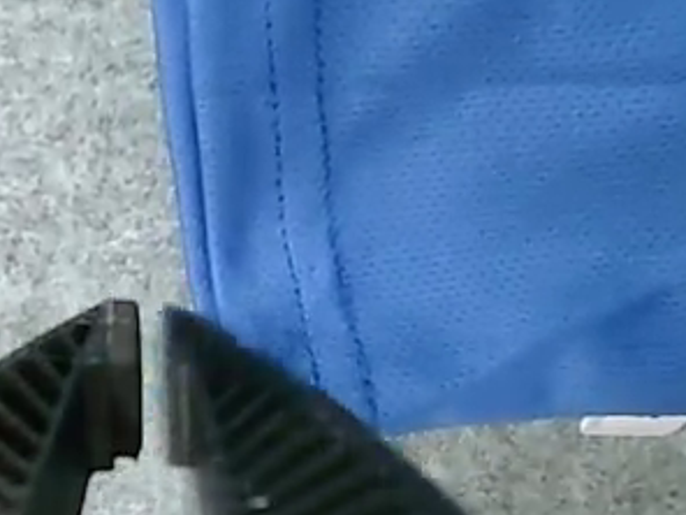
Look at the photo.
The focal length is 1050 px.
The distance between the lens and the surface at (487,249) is sixteen centimetres.
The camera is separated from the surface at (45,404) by eleven centimetres.
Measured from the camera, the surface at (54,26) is fifteen centimetres away.
